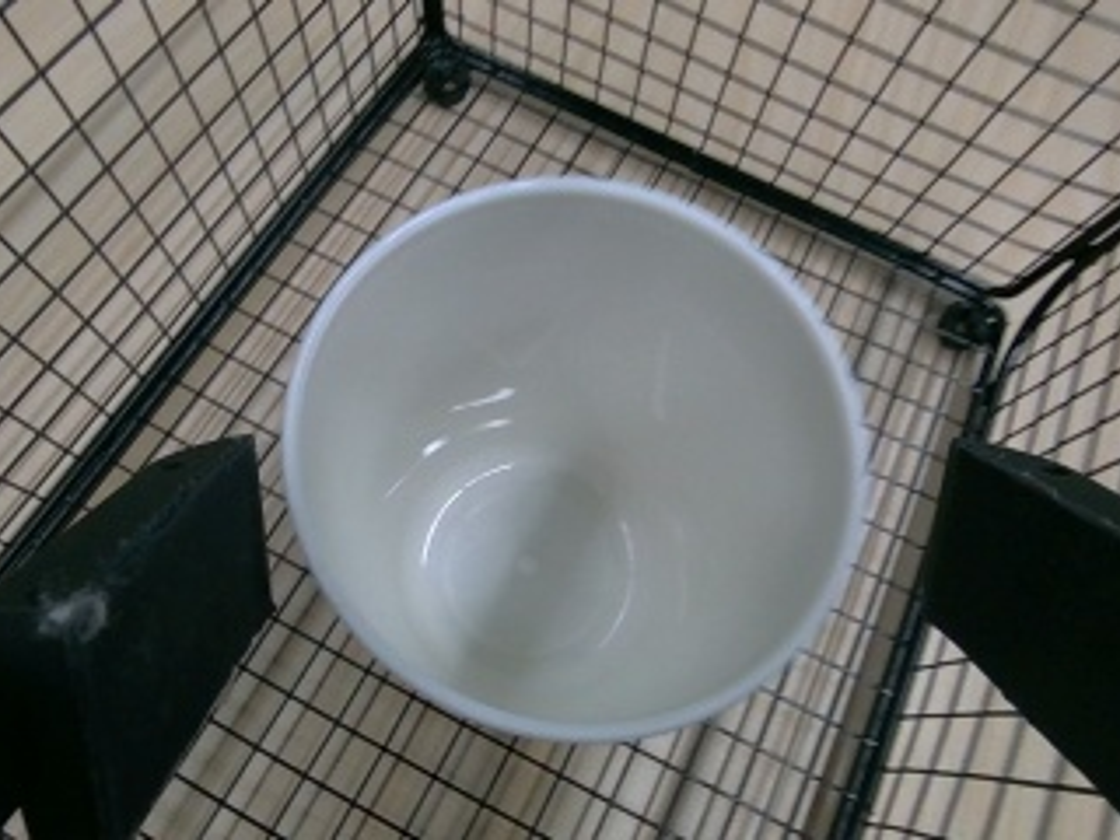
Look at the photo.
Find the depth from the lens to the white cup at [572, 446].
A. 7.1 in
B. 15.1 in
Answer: A. 7.1 in
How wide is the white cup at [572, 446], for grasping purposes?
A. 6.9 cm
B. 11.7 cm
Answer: A. 6.9 cm
